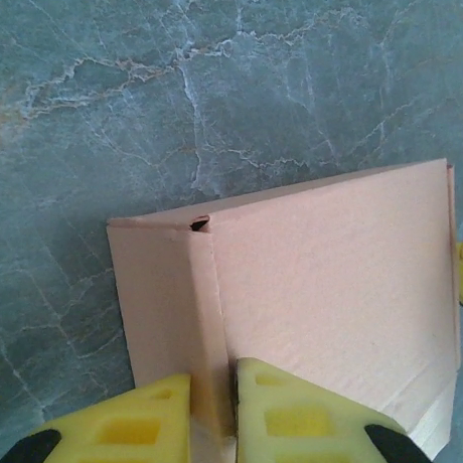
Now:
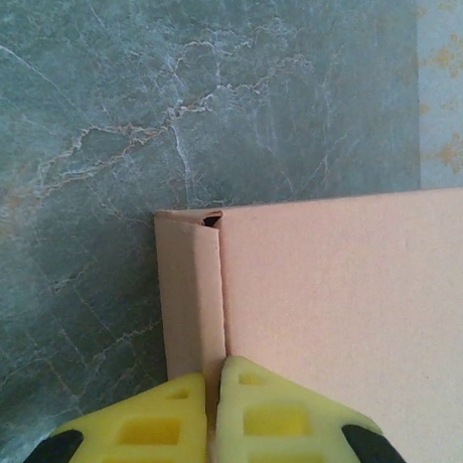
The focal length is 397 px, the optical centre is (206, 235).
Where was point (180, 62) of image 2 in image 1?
[192, 4]
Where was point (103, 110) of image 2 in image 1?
[99, 43]
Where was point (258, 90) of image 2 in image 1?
[290, 41]
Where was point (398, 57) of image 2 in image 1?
out of view
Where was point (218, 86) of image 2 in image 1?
[239, 32]
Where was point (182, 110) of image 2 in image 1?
[193, 52]
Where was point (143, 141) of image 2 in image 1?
[144, 78]
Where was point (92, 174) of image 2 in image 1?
[84, 103]
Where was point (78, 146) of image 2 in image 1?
[70, 74]
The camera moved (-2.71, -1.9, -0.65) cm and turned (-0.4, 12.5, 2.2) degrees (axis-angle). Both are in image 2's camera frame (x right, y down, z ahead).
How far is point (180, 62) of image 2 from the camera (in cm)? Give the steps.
Match in image 1: (192, 4)
Lens distortion: small
Corrected for the turn = (192, 4) rotated by (0.4, -12.5, -2.2) degrees = (94, -5)
Parallax in x = 94 - 180 = -86 px
Pixels from centre = 94 - 206 = -112 px
Depth = (focal length · move right - pixels from centre · move ahead) / parallax = (397 · (-2.71) - (-112) · (-0.65)) / (-86) = (-1075.87 - 72.8) / (-86) = -1148.67 / (-86) = 13.4 cm
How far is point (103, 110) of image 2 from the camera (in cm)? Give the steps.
Match in image 1: (99, 43)
Lens distortion: small
Corrected for the turn = (99, 43) rotated by (0.4, -12.5, -2.2) degrees = (-10, 28)
Parallax in x = -10 - 103 = -113 px
Pixels from centre = -10 - 206 = -216 px
Depth = (focal length · move right - pixels from centre · move ahead) / parallax = (397 · (-2.71) - (-216) · (-0.65)) / (-113) = (-1075.87 - 140.4) / (-113) = -1216.27 / (-113) = 10.8 cm
